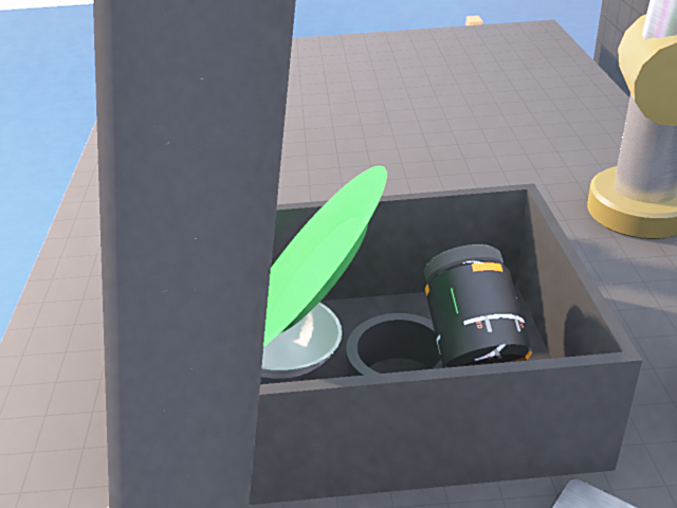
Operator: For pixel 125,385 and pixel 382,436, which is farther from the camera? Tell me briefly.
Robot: Probably pixel 382,436.
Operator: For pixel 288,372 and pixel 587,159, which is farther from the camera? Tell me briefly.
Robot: Probably pixel 587,159.
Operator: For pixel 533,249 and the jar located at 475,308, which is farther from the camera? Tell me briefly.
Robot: Probably pixel 533,249.
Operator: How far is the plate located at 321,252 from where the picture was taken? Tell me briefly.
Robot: Looks like 68.2 centimeters.
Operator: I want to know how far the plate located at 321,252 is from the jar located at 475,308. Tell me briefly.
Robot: 14.5 centimeters
